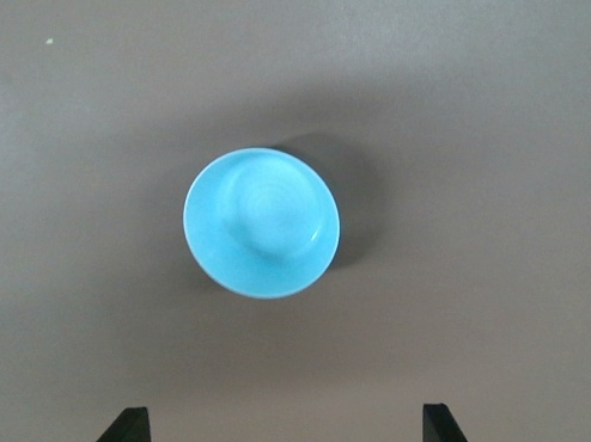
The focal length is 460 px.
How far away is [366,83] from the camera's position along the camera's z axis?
1.152 feet

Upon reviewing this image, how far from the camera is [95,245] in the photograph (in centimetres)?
42.8

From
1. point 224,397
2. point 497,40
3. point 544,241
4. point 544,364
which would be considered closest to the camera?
point 497,40

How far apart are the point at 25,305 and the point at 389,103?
1.290ft

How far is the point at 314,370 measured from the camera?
43.9 cm

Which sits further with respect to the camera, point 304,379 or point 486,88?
point 304,379

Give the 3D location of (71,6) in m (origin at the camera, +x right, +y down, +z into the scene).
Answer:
(-0.170, -0.162, 0.365)

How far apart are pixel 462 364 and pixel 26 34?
0.460m

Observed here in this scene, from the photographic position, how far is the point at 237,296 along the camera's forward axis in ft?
1.395

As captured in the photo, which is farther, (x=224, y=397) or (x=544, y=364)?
(x=224, y=397)

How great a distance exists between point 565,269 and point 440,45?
209 mm

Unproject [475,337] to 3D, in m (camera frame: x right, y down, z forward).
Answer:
(0.162, 0.105, 0.403)

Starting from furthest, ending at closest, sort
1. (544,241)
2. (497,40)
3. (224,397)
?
(224,397) → (544,241) → (497,40)

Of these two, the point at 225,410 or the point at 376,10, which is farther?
the point at 225,410

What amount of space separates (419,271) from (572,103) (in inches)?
6.81

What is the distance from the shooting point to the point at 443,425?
4.96 inches

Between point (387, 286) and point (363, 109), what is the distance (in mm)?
152

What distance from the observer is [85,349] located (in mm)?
468

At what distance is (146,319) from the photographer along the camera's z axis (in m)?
0.446

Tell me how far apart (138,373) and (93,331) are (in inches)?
2.39

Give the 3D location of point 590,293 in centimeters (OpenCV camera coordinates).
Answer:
(25.0, 6.1, 37.5)

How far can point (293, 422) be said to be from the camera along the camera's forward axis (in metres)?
0.461

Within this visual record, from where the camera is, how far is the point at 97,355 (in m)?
0.468
